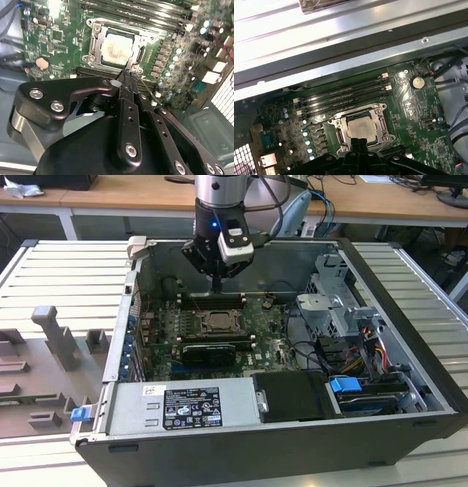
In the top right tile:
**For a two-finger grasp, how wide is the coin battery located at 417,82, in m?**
About 0.024 meters

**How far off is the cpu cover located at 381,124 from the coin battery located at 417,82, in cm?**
About 9.2 centimeters

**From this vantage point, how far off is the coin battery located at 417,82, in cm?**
About 24.1 centimeters

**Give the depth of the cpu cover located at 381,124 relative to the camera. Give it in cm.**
About 23.9 centimeters

